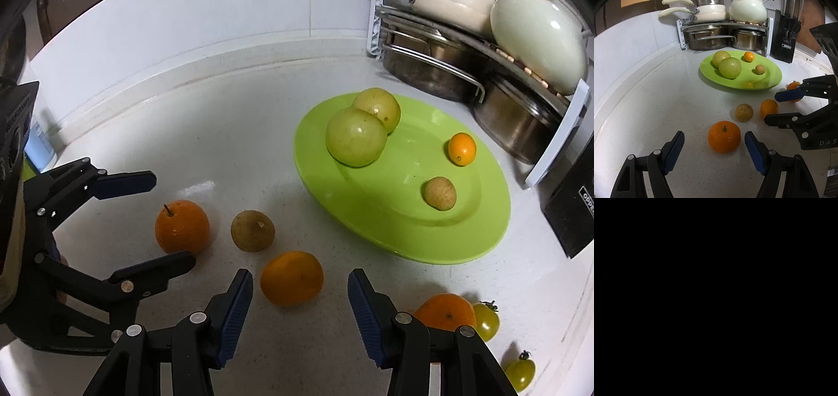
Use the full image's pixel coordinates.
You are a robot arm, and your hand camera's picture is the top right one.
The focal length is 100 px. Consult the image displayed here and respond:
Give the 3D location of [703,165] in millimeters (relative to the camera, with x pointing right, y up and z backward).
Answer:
(-16, -84, -106)

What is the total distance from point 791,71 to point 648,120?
43.5cm

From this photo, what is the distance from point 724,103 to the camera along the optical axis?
0.179m

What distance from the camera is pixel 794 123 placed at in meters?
0.080

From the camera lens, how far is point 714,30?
0.335 meters

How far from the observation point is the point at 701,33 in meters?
0.336

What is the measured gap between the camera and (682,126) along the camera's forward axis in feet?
0.489

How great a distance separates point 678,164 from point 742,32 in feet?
1.498

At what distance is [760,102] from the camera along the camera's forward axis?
17.6 cm

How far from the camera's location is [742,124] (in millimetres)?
146

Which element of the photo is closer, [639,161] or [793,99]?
[639,161]

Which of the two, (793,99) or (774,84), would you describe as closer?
(793,99)

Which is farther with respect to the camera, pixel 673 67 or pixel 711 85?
pixel 673 67

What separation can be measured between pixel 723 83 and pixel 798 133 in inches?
5.86

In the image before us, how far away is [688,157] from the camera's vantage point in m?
0.114

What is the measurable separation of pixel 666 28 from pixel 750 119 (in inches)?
18.77

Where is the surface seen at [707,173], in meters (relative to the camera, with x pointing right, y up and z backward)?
(-0.010, -0.092, -0.098)

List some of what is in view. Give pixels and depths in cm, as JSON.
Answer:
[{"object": "small orange kumquat", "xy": [749, 56], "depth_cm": 27.2}, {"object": "black knife block", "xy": [784, 40], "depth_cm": 27.1}, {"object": "tan round fruit", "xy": [744, 112], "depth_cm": 13.6}, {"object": "green plate", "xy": [772, 80], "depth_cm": 19.9}, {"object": "small tan fruit", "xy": [760, 69], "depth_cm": 22.2}]
